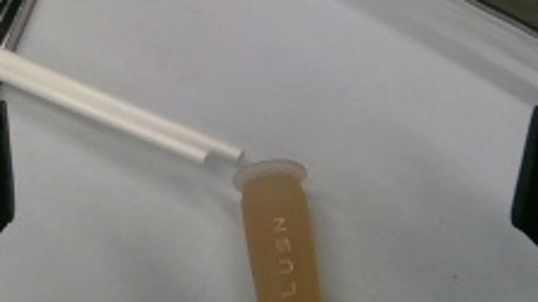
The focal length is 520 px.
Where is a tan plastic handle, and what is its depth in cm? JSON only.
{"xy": [275, 204], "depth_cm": 13.9}
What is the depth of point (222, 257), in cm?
14.5
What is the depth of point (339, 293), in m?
0.136
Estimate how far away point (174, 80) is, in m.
0.188
